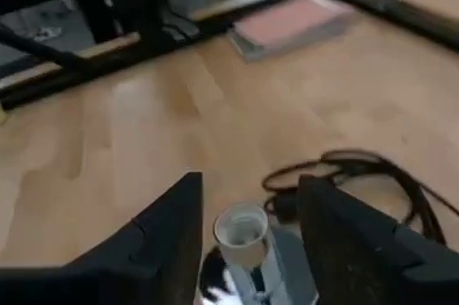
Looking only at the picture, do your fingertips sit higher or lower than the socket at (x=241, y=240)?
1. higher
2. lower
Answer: 1
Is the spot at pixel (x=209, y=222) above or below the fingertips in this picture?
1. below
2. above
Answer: 1
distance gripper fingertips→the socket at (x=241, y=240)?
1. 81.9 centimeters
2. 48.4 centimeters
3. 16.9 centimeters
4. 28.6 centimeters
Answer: 3
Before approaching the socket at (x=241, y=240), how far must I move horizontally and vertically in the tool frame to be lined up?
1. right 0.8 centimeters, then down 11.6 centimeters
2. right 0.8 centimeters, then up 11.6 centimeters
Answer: 1
